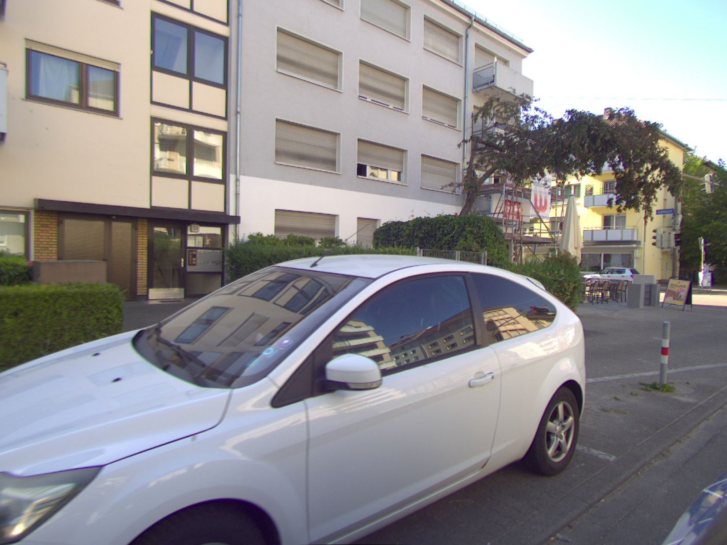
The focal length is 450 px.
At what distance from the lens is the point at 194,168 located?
15.1 meters

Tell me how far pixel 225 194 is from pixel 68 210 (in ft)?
14.2

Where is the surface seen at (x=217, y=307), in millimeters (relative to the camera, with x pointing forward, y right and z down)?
(2949, -961, 218)

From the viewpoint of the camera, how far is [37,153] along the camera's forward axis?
410 inches

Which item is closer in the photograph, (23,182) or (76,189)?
(23,182)

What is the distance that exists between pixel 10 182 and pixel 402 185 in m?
12.6

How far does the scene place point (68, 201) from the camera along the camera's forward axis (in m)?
10.1

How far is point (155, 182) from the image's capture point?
12.3m

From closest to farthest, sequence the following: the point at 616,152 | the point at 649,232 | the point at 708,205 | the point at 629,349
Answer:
the point at 629,349
the point at 616,152
the point at 649,232
the point at 708,205

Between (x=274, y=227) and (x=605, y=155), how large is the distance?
974 cm

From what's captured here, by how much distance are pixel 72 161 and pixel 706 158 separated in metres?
53.8

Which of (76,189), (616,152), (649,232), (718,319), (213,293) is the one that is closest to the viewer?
(213,293)

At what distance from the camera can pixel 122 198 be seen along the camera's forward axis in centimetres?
1165

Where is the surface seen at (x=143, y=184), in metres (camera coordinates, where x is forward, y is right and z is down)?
(11.95, -5.90, -2.27)

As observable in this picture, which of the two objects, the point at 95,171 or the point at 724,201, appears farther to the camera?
the point at 724,201

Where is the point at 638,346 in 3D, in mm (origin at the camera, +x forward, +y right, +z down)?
(8213, 4942, 1279)

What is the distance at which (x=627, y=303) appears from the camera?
1676cm

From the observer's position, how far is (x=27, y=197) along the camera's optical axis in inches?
408

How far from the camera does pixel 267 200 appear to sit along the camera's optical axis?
1420 centimetres

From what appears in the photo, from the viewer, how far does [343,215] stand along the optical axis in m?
16.2

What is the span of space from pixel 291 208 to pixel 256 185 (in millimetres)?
1401

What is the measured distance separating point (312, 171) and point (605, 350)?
34.9 feet
